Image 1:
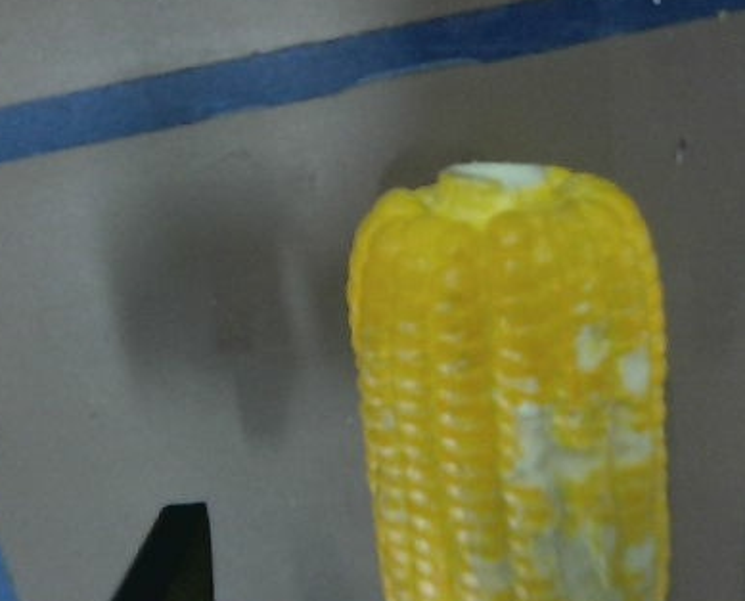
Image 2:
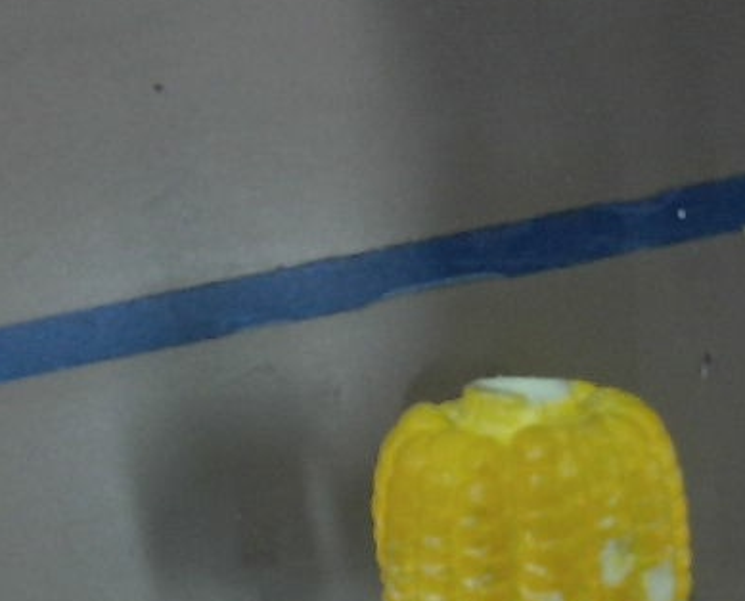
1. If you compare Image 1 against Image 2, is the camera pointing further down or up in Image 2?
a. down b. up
b.
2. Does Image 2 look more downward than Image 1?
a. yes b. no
b.
